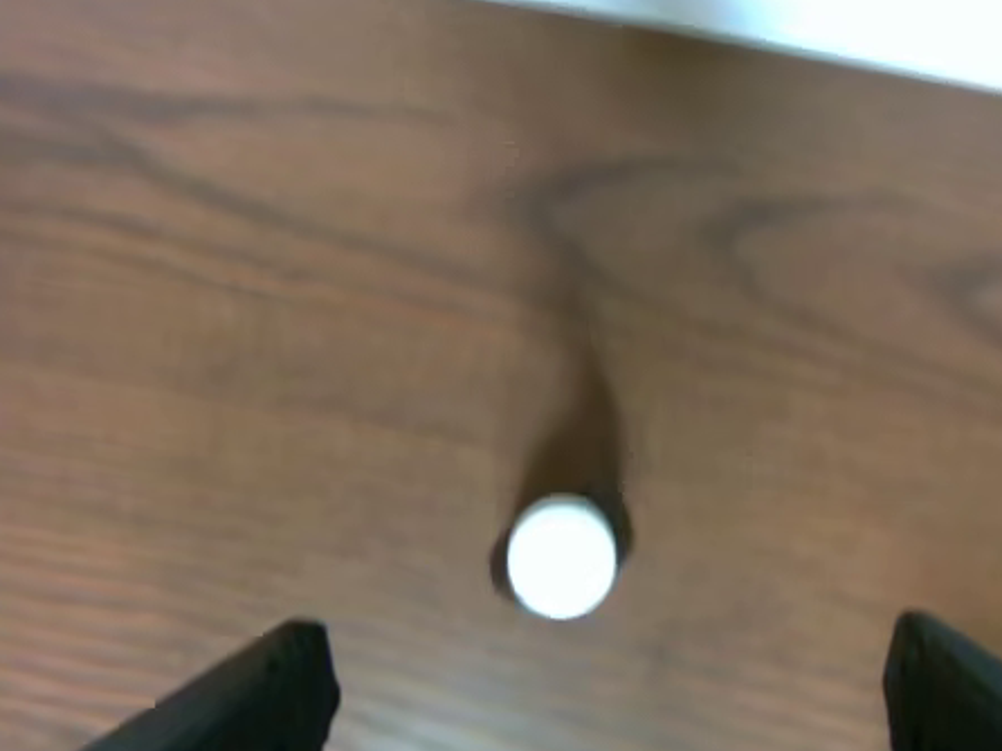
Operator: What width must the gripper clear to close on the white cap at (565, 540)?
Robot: 3.0 cm
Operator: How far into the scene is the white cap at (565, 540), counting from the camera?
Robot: 20.0 cm
